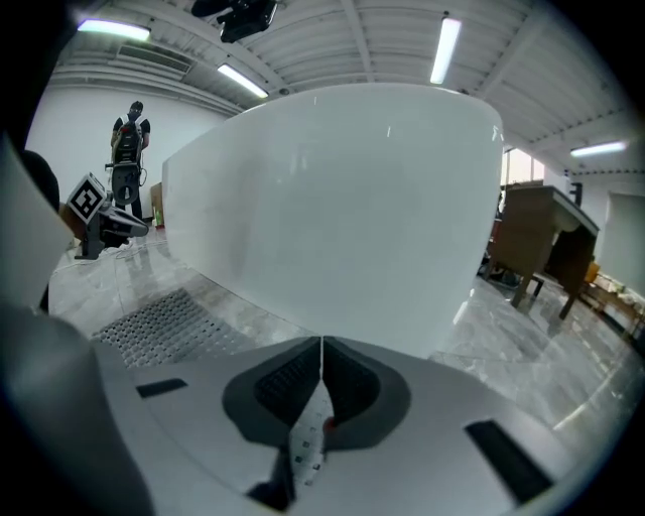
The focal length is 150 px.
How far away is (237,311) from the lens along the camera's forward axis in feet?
1.363

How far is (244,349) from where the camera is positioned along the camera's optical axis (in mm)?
302

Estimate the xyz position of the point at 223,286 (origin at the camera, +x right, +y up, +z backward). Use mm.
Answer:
(-372, -98, -498)

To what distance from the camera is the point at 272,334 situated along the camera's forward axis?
1.200 ft

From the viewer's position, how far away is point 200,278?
0.532m

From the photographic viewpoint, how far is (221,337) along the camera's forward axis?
0.311 m

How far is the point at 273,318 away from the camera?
41.1cm

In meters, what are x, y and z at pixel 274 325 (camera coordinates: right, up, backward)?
(-0.138, -0.179, -0.393)

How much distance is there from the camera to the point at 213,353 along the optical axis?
0.872 ft

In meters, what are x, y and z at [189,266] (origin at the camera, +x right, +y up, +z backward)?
(-0.641, -0.031, -0.591)

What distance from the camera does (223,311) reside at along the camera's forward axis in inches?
16.01

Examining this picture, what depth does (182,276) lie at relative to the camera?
20.80 inches
